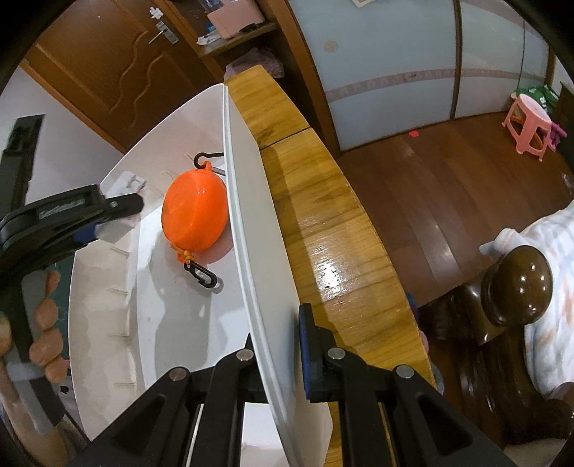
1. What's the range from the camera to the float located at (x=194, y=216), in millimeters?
160 millimeters
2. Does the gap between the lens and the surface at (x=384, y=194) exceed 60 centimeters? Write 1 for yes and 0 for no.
1
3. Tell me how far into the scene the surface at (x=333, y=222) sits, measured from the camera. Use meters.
0.168 meters
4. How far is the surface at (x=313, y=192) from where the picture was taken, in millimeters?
183 millimeters
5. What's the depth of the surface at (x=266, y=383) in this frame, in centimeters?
6.2 centimeters
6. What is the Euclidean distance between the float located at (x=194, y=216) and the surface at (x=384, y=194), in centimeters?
86.9 centimeters
